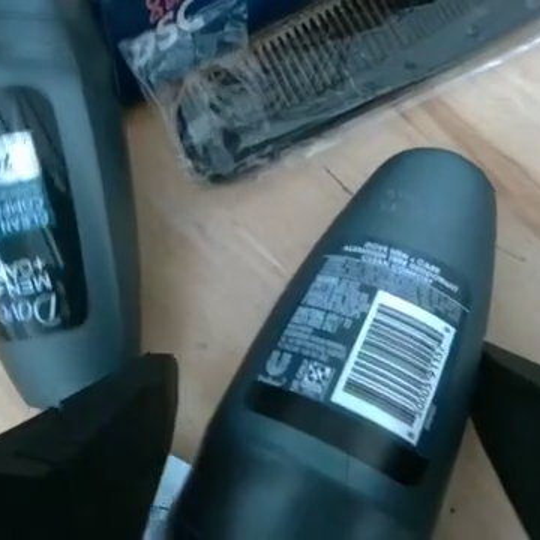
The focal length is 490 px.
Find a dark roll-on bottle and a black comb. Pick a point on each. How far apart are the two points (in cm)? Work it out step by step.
Dark roll-on bottle: pixel (335, 432), depth: about 7.0 cm
Black comb: pixel (357, 47), depth: about 10.5 cm
Gap across the image: about 7.3 cm
Depth gap = 10.5 - 7.0 = 3.5 cm
Total distance = sqrt(gap across the image^2 + depth gap^2) = sqrt(7.3^2 + 3.5^2) = 8.1 cm
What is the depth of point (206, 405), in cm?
10.4
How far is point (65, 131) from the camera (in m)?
0.09
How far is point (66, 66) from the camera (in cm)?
8.9
